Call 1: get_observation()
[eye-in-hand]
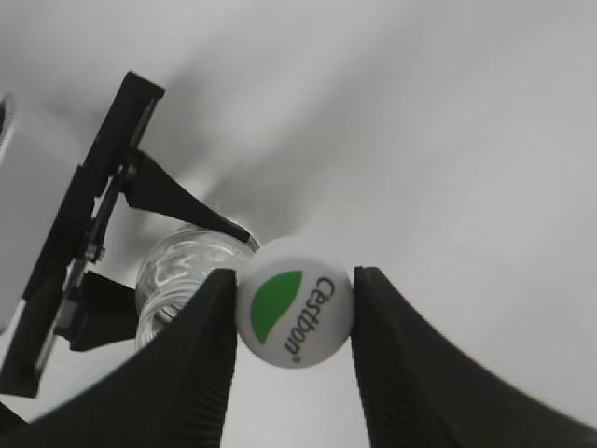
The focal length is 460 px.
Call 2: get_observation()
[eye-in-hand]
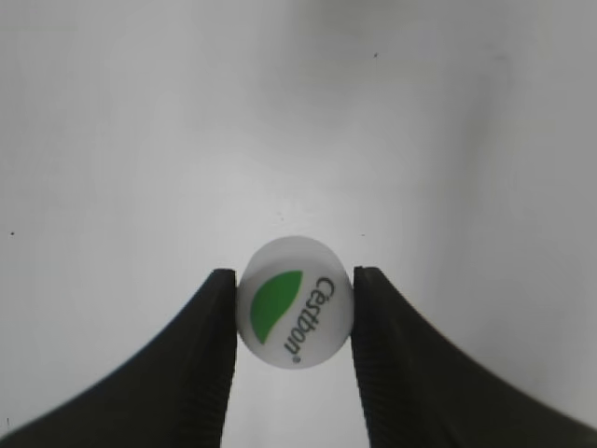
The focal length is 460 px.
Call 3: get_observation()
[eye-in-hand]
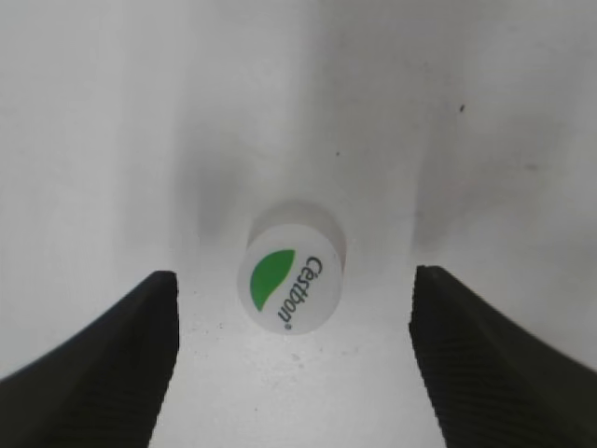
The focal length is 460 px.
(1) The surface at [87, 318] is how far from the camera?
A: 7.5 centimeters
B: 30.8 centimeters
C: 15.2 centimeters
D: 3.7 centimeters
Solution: C
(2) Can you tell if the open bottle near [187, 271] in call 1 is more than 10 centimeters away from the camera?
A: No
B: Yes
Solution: B
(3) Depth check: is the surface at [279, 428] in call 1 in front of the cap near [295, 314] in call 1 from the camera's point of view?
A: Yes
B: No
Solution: B
